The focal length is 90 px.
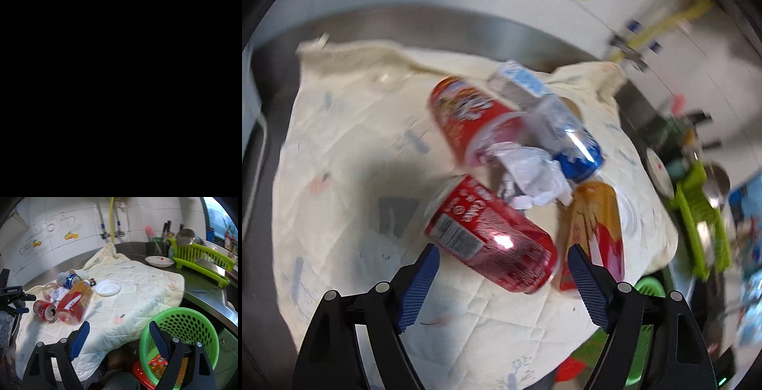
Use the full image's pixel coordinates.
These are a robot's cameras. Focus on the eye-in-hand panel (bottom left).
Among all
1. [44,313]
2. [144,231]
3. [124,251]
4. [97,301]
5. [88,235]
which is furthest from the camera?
[124,251]

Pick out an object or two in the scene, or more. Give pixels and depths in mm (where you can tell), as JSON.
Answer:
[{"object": "green mesh basket", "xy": [193, 324]}, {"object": "steel counter", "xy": [200, 286]}, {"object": "blue can", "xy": [68, 280], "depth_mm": 292}, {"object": "small dark box", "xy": [92, 282], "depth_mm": 365}, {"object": "green dish rack", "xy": [200, 259]}, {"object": "white plastic lid", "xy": [108, 287], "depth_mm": 343}]

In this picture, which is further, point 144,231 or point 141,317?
point 144,231

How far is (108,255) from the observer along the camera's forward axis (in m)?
0.618

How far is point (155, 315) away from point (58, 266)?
59.8 cm

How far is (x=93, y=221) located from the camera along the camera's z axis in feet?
1.518

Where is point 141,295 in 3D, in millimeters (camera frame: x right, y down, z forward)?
(72, -7, 283)

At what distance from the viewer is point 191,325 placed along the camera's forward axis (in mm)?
253

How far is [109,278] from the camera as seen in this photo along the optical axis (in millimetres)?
408

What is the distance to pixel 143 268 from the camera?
440 mm

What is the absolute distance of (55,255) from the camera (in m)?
0.438

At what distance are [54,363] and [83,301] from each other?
0.196 metres

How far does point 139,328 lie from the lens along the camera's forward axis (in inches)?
10.37

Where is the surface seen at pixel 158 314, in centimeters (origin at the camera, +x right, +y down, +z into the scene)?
(12.2, 5.1, 26.0)

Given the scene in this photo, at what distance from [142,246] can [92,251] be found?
393mm

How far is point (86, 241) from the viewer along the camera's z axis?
0.523 meters

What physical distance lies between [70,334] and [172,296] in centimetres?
33.7
